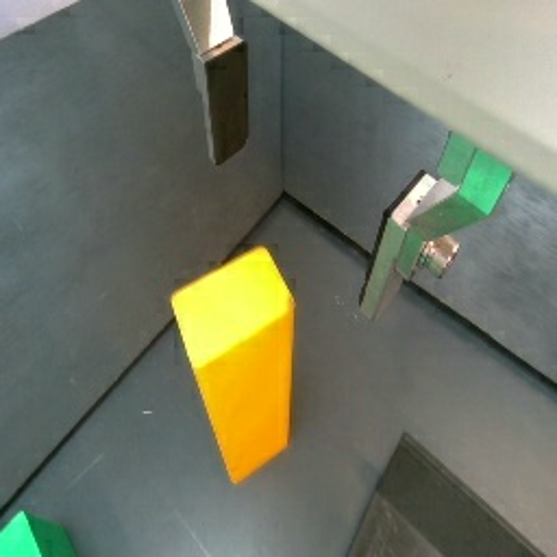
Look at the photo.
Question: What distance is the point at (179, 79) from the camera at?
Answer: about 12.6 inches

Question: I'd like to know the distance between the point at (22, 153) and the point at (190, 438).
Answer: about 8.3 inches

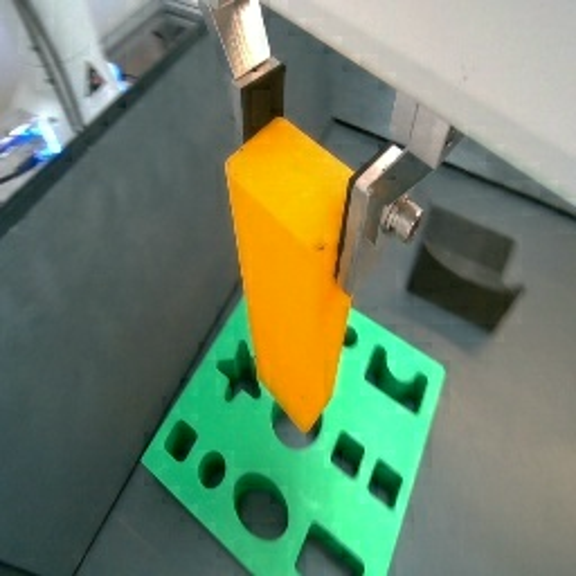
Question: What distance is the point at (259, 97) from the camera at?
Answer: about 5.3 inches

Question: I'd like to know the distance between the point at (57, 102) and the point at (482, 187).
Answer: about 26.4 inches

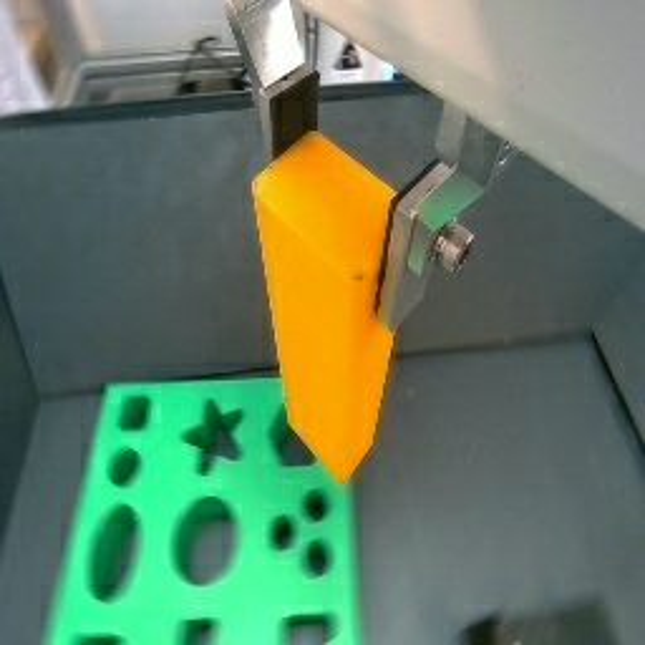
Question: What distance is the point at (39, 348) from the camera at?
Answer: about 16.5 inches

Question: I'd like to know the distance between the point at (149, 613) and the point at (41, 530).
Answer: about 6.1 inches

